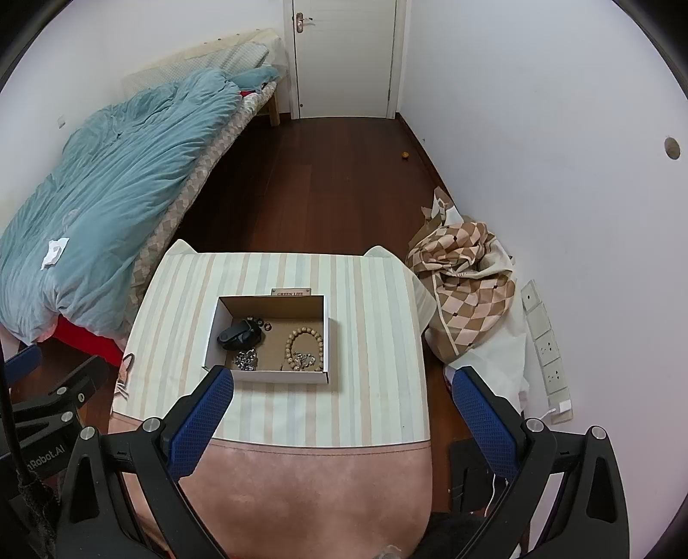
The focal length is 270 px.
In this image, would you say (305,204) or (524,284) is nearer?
(524,284)

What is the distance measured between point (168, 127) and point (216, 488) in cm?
120.6

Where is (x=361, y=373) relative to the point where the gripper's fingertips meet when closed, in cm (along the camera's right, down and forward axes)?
(3.0, 9.2, 27.9)

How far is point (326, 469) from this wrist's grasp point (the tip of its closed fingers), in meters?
0.296

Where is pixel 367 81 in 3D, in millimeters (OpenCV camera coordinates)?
(217, -1816, 1735)

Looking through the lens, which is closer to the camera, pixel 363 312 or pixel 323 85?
pixel 363 312

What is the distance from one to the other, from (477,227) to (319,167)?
110.9 cm

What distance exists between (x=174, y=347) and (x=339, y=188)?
1233mm

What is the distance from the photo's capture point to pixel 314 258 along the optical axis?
20.97 inches

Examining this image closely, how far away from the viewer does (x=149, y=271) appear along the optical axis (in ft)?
1.894

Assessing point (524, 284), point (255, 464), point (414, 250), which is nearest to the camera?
point (255, 464)

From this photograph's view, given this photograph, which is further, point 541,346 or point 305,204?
point 305,204

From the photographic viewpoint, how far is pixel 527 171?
62.9 cm

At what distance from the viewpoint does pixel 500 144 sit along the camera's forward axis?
0.739m

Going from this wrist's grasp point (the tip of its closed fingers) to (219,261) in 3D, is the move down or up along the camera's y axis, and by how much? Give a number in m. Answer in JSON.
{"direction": "up", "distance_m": 0.105}

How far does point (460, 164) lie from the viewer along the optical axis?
1096mm

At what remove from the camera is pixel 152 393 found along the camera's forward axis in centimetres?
36.7

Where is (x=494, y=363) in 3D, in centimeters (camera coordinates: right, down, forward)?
(44.5, 20.7, 66.6)

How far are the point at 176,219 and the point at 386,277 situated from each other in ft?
2.085

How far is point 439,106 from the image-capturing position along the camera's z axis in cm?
119.2

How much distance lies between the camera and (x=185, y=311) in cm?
46.1

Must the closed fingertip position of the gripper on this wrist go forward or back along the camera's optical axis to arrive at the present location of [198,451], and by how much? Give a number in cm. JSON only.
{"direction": "back", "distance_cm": 5.9}

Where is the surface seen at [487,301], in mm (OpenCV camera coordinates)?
(446, 27, 728)

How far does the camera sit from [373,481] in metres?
0.315

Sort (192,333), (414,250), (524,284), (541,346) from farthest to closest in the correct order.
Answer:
(414,250) → (524,284) → (541,346) → (192,333)

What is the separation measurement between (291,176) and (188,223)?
664mm

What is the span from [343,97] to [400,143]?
0.732 metres
